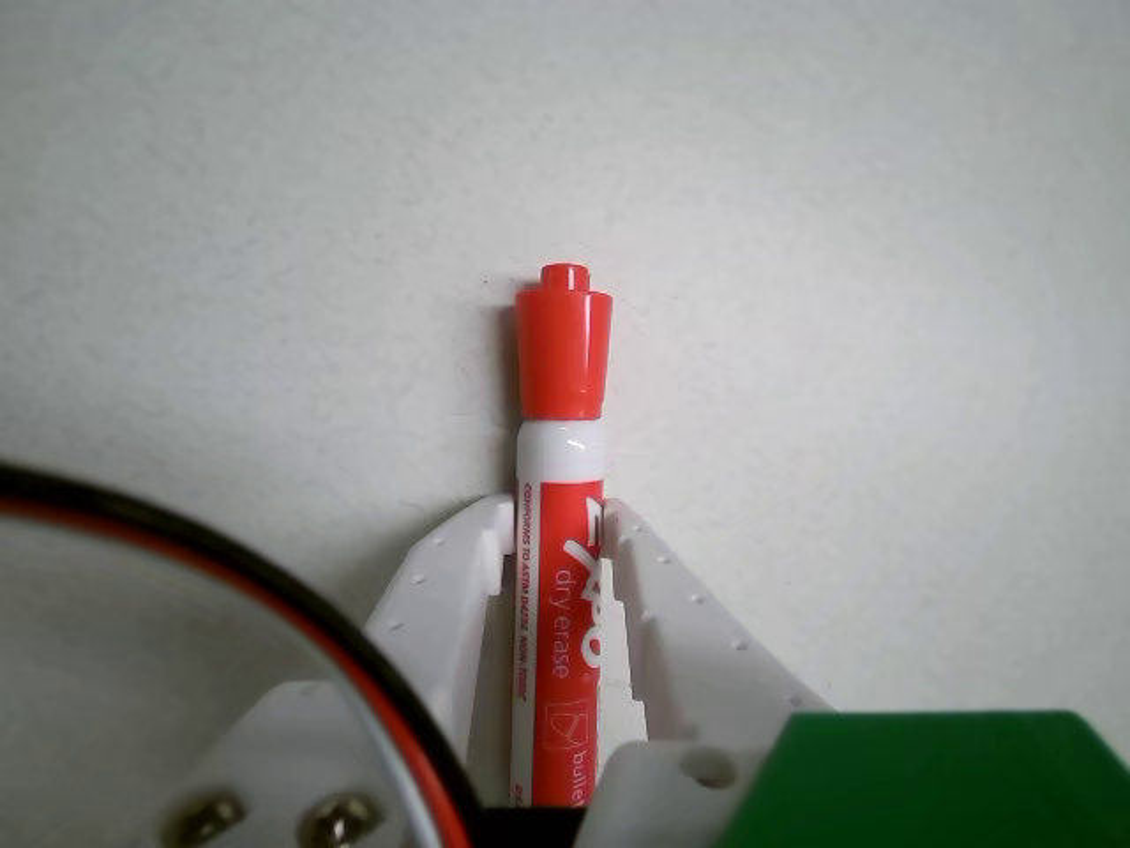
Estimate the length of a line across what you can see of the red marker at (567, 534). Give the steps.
Actual span: about 1.7 cm
Opposite edges: (518, 534), (599, 535)
Apparent span = sqrt((599 - 518)^2 + (535 - 534)^2) = 81 px
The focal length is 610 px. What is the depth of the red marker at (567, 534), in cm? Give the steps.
Depth = focal length * actual span / apparent span = 610 * 1.7 / 81 = 12.8 cm
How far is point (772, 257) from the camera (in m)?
0.137
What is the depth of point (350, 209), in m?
0.120
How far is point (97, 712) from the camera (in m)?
0.124
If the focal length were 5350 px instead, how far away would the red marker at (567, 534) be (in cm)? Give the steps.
Depth = focal length * actual span / apparent span = 5350 * 1.7 / 81 = 112.3 cm
